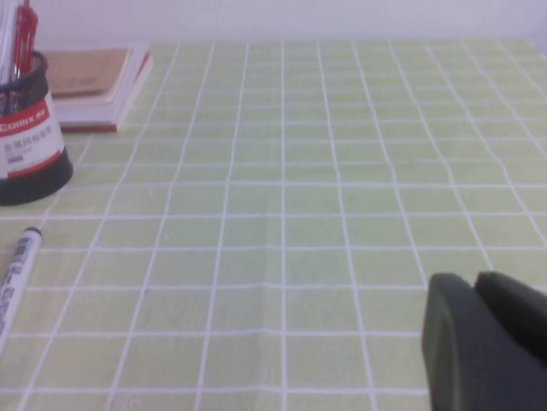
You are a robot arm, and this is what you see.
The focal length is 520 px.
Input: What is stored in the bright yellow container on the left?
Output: The container on the left is black with a red and white label, not yellow, and it has red and white items standing in it.
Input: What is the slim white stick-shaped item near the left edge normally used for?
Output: It looks like a pen or marker, which is normally used for writing or drawing.
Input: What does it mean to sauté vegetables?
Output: Frying them quickly in a little fat
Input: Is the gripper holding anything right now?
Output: No, the dark gripper part in view isn't holding or touching anything.
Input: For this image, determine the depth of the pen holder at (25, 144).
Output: 41.5 cm
